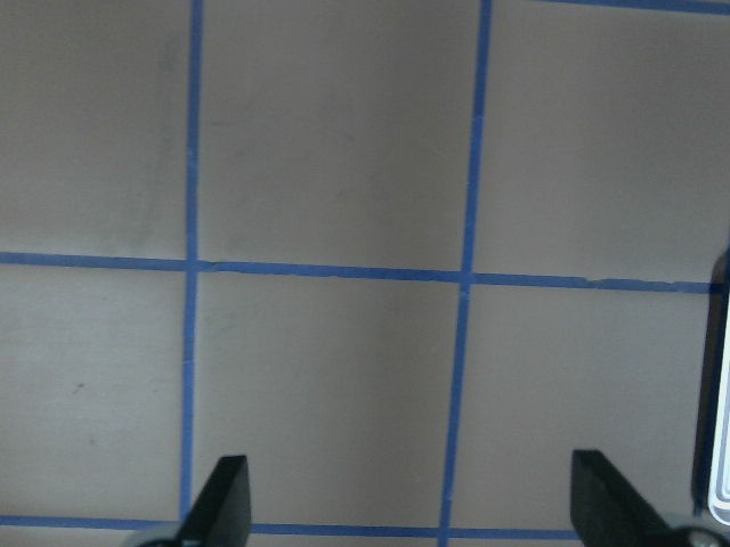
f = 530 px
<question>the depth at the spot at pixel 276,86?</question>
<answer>~44.0 cm</answer>
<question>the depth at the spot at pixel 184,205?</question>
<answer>~44.9 cm</answer>
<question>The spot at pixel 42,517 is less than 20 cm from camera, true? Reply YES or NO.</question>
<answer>NO</answer>
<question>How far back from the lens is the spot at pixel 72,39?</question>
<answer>~43.0 cm</answer>
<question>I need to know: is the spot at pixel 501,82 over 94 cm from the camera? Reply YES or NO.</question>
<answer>NO</answer>
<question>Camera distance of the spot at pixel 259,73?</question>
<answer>~43.9 cm</answer>
